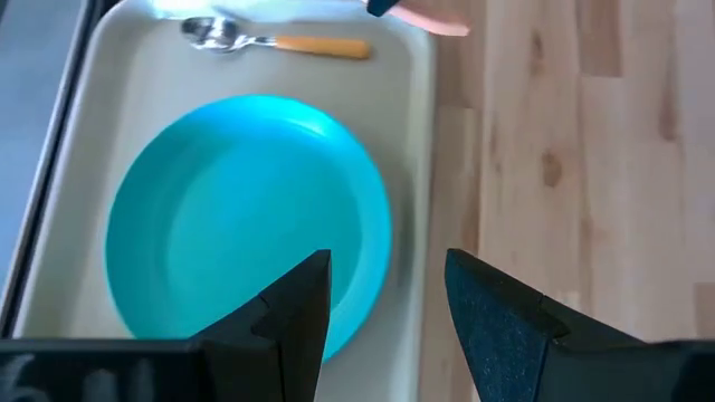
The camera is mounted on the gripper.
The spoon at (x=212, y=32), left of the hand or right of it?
left
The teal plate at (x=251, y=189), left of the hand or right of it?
left
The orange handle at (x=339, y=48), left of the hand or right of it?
left
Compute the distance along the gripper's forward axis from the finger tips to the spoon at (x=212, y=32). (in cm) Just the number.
30.6
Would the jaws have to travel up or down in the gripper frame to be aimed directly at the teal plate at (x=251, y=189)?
down
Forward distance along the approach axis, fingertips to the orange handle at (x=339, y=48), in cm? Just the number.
30.1
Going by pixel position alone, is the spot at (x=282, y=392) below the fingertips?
yes
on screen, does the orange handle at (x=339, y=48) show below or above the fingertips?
above
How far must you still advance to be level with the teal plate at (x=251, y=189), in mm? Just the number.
231
